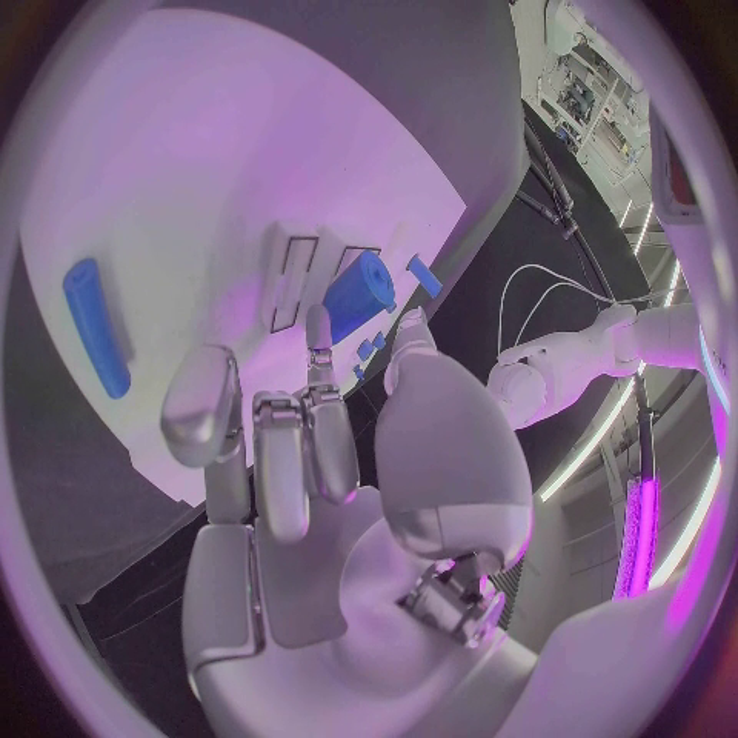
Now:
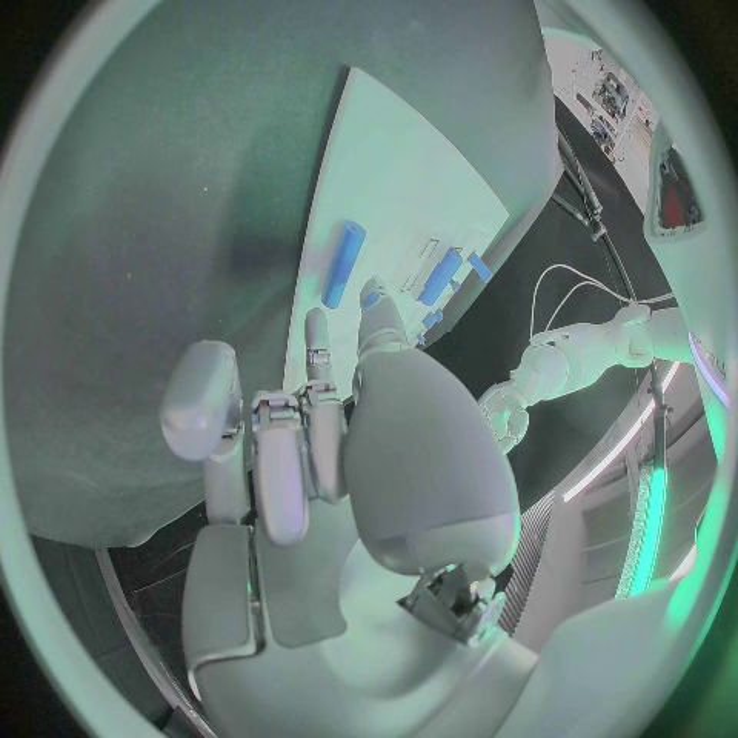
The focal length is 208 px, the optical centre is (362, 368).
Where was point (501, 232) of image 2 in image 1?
[458, 232]
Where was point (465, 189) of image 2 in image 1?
[371, 148]
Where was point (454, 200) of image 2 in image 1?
[350, 167]
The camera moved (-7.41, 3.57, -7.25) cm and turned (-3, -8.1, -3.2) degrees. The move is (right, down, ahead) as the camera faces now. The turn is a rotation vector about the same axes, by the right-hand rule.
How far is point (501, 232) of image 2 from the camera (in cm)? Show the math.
Same point in image 1: (458, 232)
Lens distortion: too large to triangulate
Depth: about 33.2 cm
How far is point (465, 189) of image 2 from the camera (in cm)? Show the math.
Same point in image 1: (371, 148)
Lens distortion: too large to triangulate
Depth: about 15.4 cm
